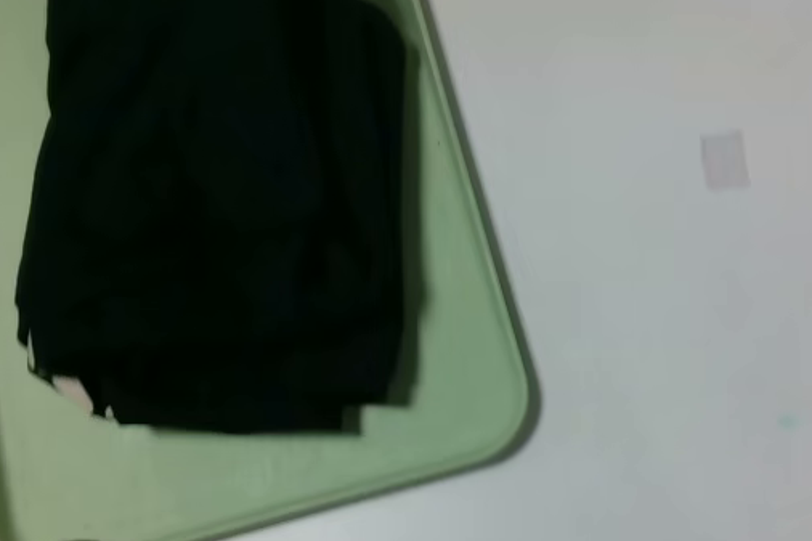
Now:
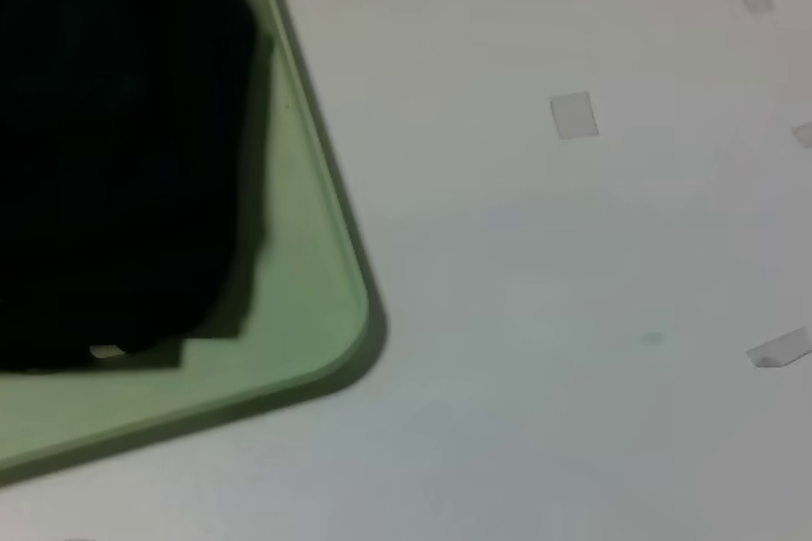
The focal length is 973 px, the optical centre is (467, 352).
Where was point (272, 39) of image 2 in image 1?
[417, 52]
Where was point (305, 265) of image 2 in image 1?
[465, 332]
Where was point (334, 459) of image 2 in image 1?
[499, 531]
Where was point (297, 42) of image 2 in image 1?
[442, 50]
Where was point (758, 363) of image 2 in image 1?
out of view
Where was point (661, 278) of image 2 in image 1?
[800, 358]
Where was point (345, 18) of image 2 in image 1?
[490, 18]
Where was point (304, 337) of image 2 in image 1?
[467, 410]
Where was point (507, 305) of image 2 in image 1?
[652, 381]
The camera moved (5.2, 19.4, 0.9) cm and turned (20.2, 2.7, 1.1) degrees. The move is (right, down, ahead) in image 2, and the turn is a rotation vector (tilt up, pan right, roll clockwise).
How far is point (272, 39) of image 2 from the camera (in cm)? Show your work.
In image 1: (417, 52)
Lens distortion: small
Corrected for the turn = (417, 52) rotated by (-20.2, -2.7, -1.1) degrees = (371, 405)
Disparity in y = 405 - 39 = 366 px
Pixels from centre = 405 - 352 = 53 px
Depth = (focal length * move down - pixels from centre * move ahead) / disparity = (973 * 19.4 - 53 * 0.9) / 366 = (18876.2 - 47.7) / 366 = 18828.5 / 366 = 51.4 cm
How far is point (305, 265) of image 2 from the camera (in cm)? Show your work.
In image 1: (465, 332)
Lens distortion: small
Corrected for the turn = (465, 332) rotated by (-20.2, -2.7, -1.1) degrees = (420, 688)
Disparity in y = 688 - 265 = 423 px
Pixels from centre = 688 - 352 = 336 px
Depth = (focal length * move down - pixels from centre * move ahead) / disparity = (973 * 19.4 - 336 * 0.9) / 423 = (18876.2 - 302.4) / 423 = 18573.8 / 423 = 43.9 cm
